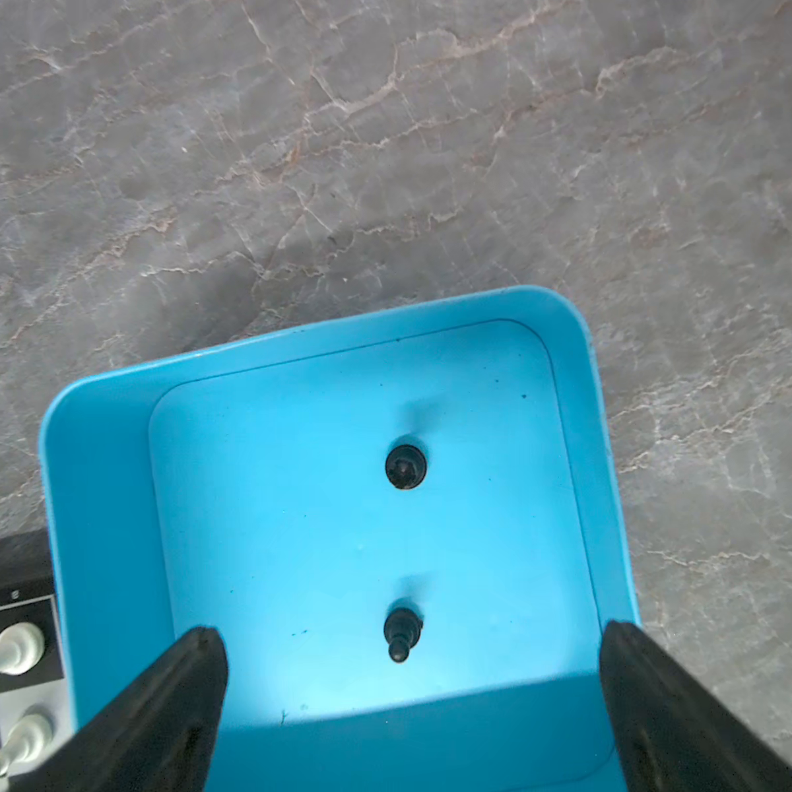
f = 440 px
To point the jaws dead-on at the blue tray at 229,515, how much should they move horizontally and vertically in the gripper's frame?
7.8 cm left; 4.6 cm down
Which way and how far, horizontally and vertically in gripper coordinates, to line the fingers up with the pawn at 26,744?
14.9 cm left; 10.6 cm down
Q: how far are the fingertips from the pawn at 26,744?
~18.7 cm
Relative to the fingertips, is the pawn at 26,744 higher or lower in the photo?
lower
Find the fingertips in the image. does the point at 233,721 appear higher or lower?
lower
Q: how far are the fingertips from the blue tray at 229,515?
~12.8 cm
